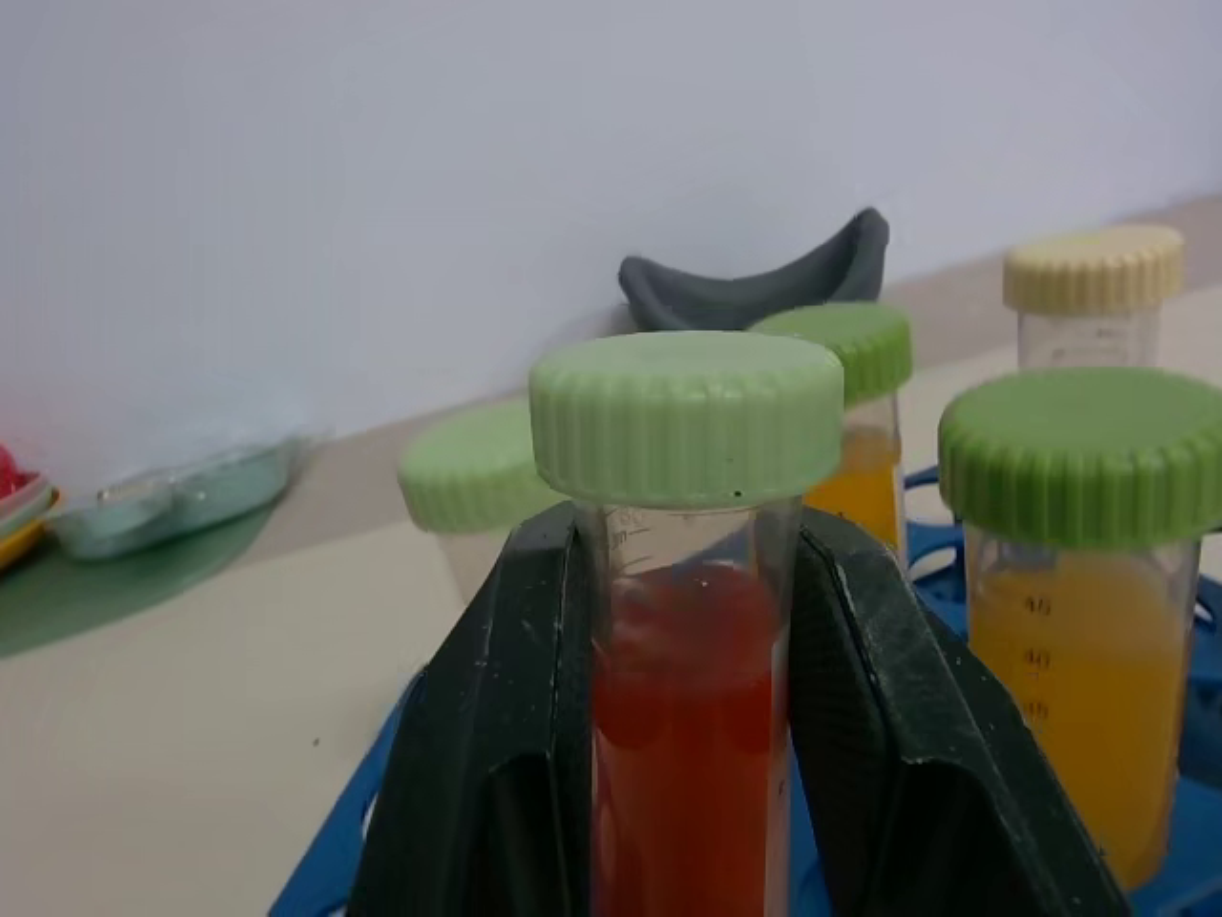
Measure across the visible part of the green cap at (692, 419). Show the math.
Physical size ≈ 3.0 cm
Edge pixels: (533, 419), (841, 419)
Size in the image = 841 − 533 = 308 px
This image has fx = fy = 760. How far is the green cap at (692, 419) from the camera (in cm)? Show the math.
Distance from the camera = focal length × physical size / size in the image = 760 × 3.0 / 308 = 7.4 cm
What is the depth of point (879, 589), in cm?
7.3
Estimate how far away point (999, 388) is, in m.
0.118
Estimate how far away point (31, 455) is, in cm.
53.4
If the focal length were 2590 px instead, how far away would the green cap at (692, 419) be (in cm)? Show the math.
Distance from the camera = focal length × physical size / size in the image = 2590 × 3.0 / 308 = 25.2 cm
